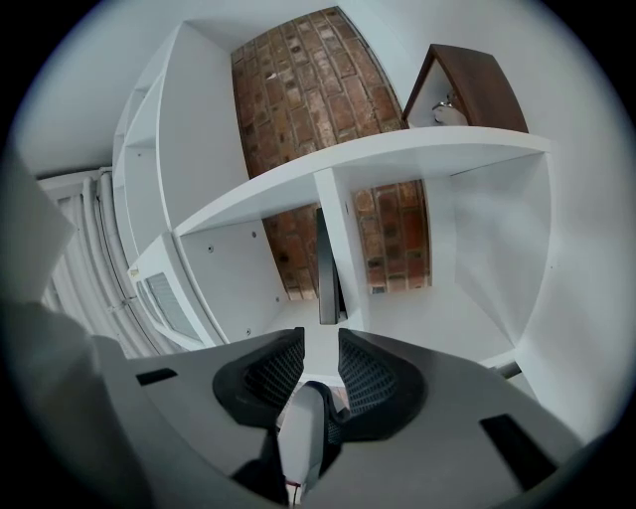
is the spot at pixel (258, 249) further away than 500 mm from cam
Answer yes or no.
No.
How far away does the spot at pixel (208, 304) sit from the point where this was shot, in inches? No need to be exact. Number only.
8
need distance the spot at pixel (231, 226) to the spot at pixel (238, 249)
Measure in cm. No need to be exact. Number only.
5
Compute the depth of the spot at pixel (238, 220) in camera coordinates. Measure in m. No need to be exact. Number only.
0.25
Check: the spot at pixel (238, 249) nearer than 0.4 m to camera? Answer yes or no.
Yes.
